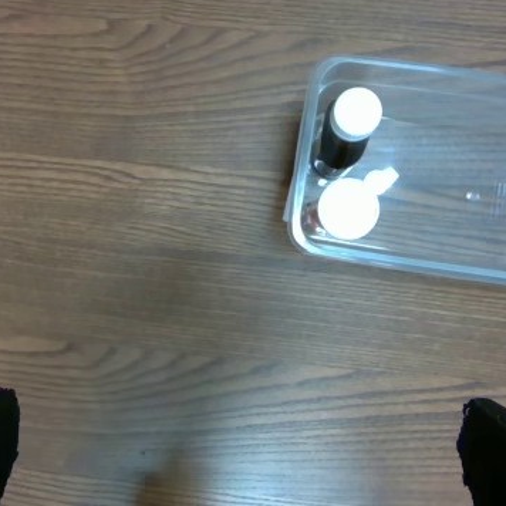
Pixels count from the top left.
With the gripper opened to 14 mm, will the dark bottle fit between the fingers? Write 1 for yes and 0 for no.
0
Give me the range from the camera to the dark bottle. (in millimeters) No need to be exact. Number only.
284
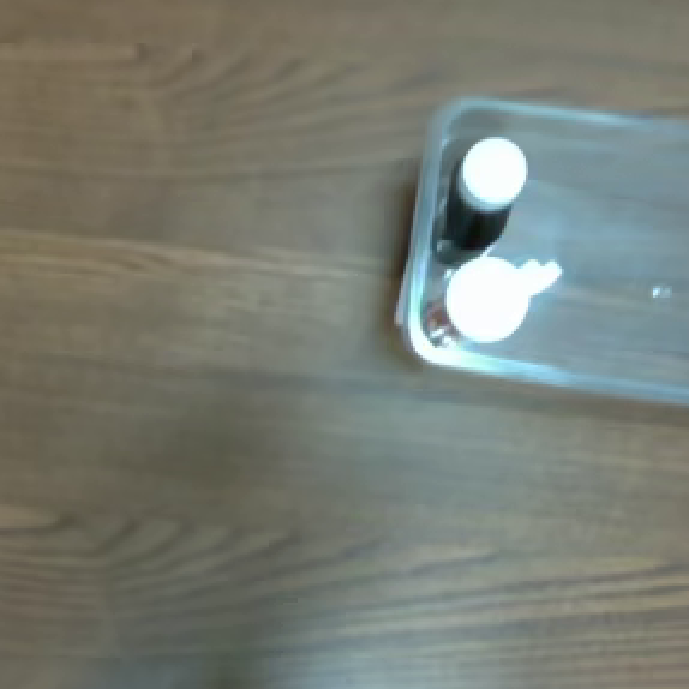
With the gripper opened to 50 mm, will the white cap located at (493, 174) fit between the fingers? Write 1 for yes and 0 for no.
1
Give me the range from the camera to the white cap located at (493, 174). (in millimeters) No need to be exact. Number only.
358
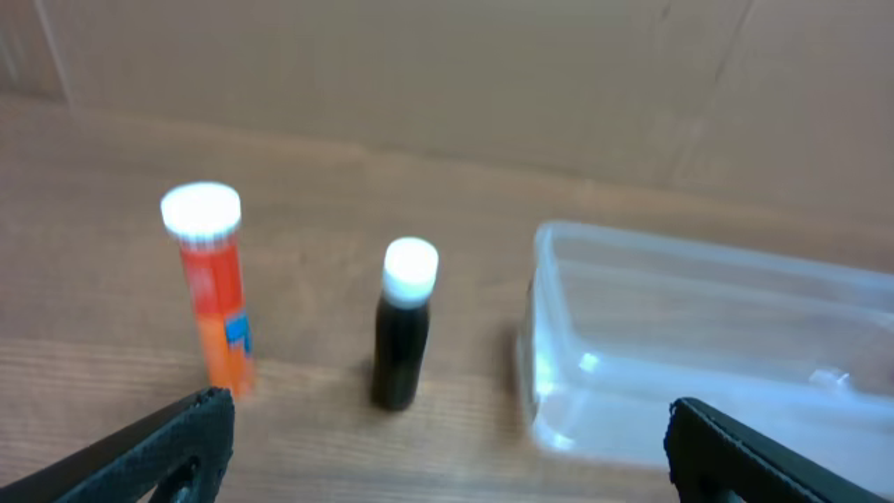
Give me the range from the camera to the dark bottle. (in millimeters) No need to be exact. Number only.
250
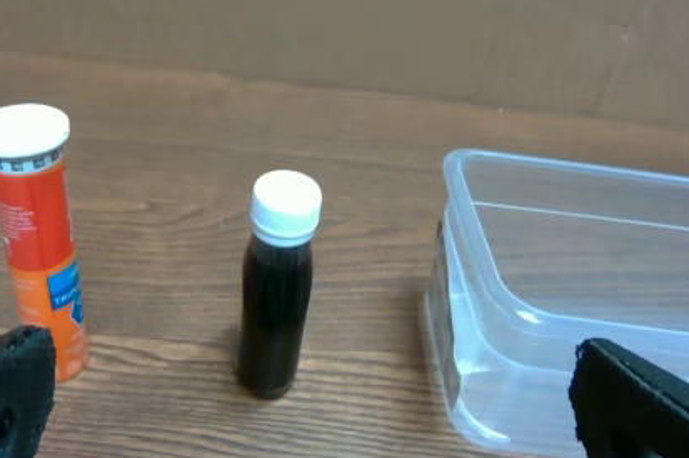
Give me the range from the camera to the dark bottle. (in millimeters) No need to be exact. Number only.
224
